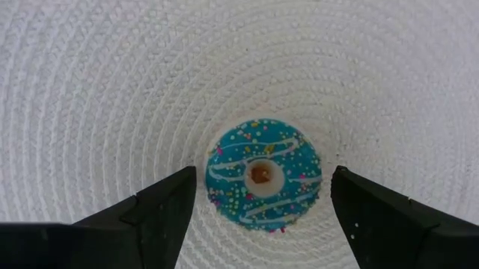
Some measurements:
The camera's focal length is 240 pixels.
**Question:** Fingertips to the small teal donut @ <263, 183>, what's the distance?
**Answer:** 0.7 in

